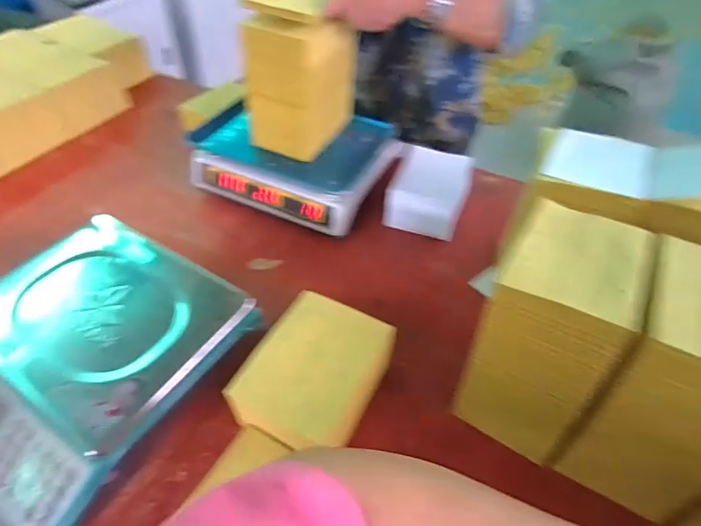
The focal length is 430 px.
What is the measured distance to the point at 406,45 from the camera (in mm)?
934

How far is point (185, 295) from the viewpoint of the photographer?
0.539 metres

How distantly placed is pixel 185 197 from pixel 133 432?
1.571ft

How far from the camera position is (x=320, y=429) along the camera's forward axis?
0.475 meters

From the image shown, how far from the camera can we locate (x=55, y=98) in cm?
94.5

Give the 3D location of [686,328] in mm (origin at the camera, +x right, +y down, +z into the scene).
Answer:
(296, 58, 382)

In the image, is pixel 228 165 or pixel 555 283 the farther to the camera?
pixel 228 165

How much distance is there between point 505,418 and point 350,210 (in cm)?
39.4

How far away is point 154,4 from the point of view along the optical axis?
2.216 meters

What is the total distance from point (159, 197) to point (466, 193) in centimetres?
57.7

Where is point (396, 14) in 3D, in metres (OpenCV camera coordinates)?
(0.066, -0.360, 0.626)

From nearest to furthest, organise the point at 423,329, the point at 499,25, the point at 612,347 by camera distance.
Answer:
the point at 612,347, the point at 423,329, the point at 499,25

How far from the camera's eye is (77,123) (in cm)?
101.2

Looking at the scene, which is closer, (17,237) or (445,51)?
(17,237)

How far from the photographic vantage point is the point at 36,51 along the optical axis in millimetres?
994

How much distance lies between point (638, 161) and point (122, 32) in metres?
1.214

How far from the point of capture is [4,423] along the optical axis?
45.6cm

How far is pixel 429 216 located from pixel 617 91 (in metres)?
1.925

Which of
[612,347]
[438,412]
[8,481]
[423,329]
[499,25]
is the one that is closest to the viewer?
[612,347]

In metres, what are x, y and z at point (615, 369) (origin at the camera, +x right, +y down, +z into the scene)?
(0.242, 0.097, 0.395)

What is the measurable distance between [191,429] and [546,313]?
422 mm

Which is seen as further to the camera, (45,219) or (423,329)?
(45,219)

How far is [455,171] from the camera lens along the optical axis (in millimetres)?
803
